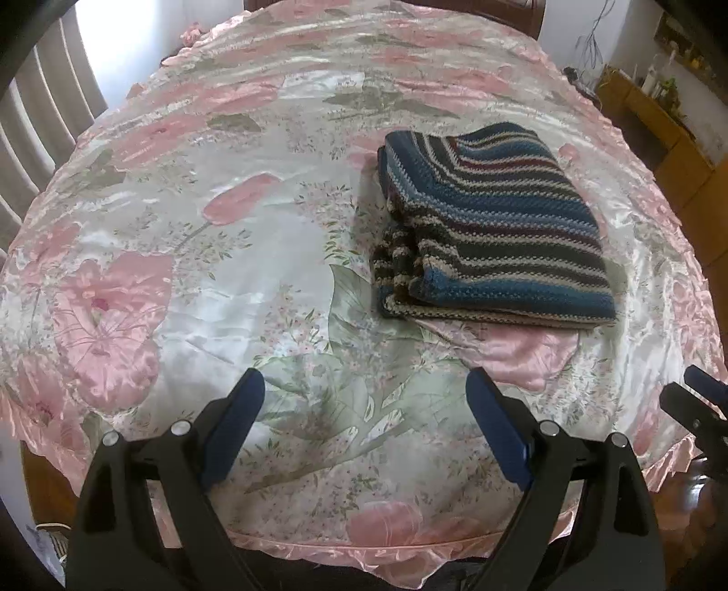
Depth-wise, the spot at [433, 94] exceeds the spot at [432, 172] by 0.217 m.
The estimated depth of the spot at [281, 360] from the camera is 0.216 m.
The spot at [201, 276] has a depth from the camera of 0.243 m.
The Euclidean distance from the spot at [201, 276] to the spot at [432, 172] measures 0.247 m.
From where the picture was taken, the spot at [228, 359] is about 0.214 m away.
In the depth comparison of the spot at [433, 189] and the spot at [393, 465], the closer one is the spot at [393, 465].
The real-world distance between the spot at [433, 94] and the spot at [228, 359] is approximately 0.603 m.
